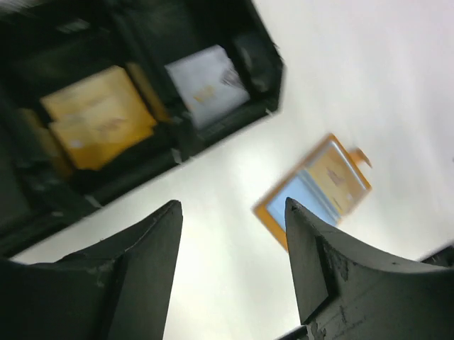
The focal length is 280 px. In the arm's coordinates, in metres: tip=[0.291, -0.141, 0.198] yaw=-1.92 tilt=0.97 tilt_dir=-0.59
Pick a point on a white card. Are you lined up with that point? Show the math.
White card: pixel (206, 85)
Spot straight below the gripper: (182, 196)
Error right in the picture ≈ 0.025 m
Error up in the picture ≈ 0.131 m
Picture right, in the arm's axes = (cos(yaw), sin(yaw)) = (cos(-1.92), sin(-1.92)) = (-0.342, -0.940)
Picture up, in the arm's axes = (-sin(yaw), cos(yaw)) = (0.940, -0.342)
Move = error right × picture right + error up × picture up = 0.025 × (-0.342, -0.940) + 0.131 × (0.940, -0.342) = (0.115, -0.068) m
New position = tip + move = (0.291, -0.141) + (0.115, -0.068) = (0.406, -0.209) m
Distance to move = √(0.115² + (-0.068)²) = 0.134 m
Lined up (within 0.02 m)? 0.134 ≥ 0.02, so no
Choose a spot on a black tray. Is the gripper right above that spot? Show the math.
Black tray: pixel (234, 120)
Spot straight below the gripper: (182, 196)
Error right in the picture ≈ 0.049 m
Error up in the picture ≈ 0.083 m
Picture right, in the arm's axes = (cos(yaw), sin(yaw)) = (cos(-1.92), sin(-1.92)) = (-0.342, -0.940)
Picture up, in the arm's axes = (-sin(yaw), cos(yaw)) = (0.940, -0.342)
Move = error right × picture right + error up × picture up = 0.049 × (-0.342, -0.940) + 0.083 × (0.940, -0.342) = (0.061, -0.074) m
New position = tip + move = (0.291, -0.141) + (0.061, -0.074) = (0.352, -0.215) m
Distance to move = √(0.061² + (-0.074)²) = 0.096 m
Lined up (within 0.02 m)? 0.096 ≥ 0.02, so no
